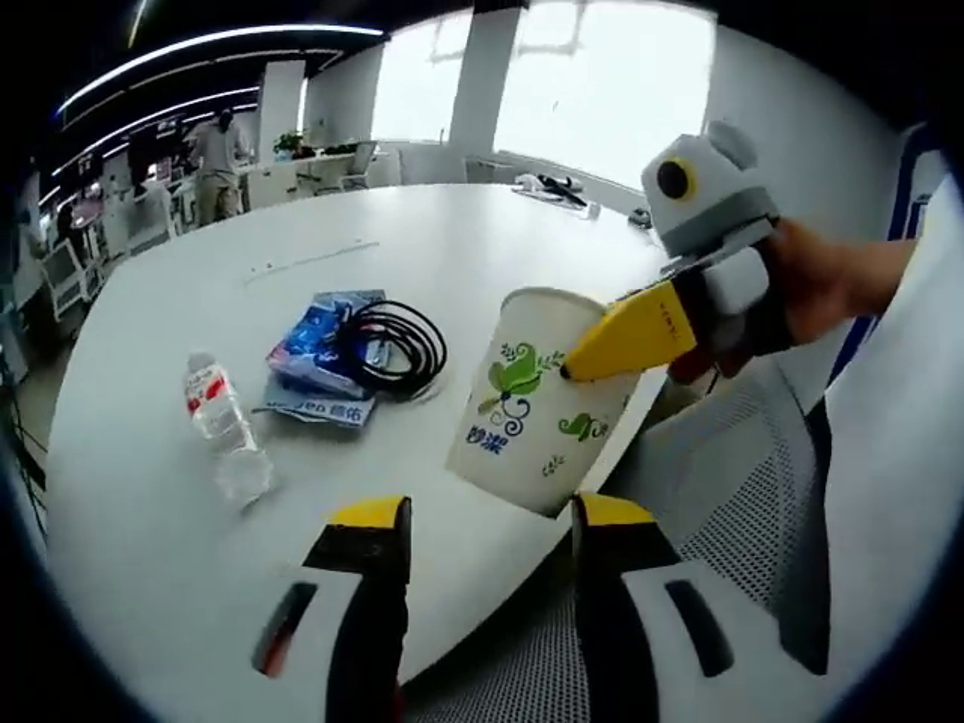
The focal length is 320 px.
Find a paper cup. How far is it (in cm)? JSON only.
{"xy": [533, 428], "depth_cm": 10.6}
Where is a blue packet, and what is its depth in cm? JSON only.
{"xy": [303, 357], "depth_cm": 24.4}
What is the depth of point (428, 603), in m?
0.16
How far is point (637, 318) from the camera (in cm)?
9.9
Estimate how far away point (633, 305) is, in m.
0.10
